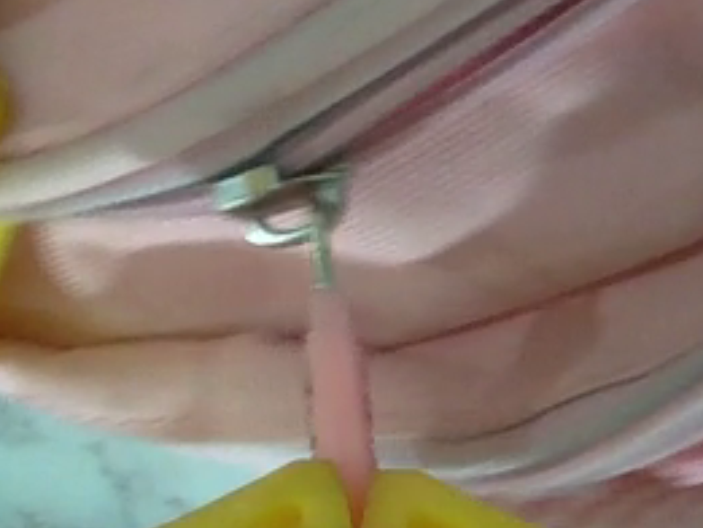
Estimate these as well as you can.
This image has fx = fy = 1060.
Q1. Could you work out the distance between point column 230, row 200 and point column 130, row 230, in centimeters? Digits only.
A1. 1.9

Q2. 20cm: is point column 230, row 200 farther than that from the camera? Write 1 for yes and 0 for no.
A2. 0

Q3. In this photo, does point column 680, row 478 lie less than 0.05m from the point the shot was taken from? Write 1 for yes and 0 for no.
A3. 0

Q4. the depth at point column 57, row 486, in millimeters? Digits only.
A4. 213

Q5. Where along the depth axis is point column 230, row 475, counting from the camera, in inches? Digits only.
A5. 7.8

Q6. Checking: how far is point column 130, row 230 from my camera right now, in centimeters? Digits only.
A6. 12.4

